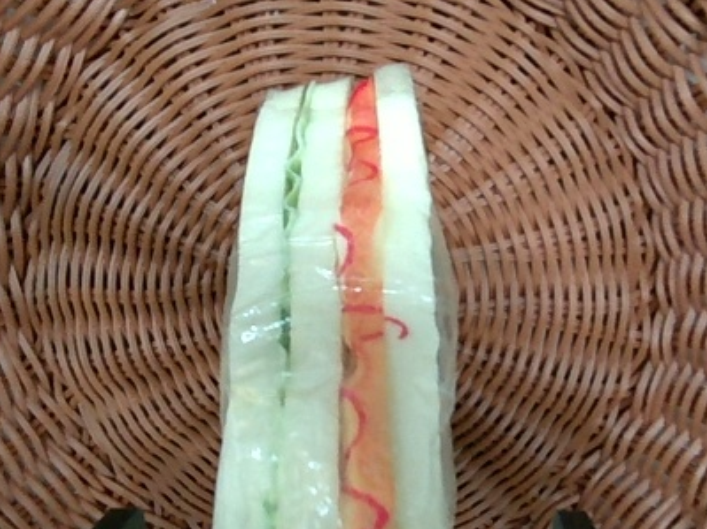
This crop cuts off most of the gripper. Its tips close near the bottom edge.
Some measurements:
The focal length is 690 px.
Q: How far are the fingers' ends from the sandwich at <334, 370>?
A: My estimate: 3.9 centimetres.
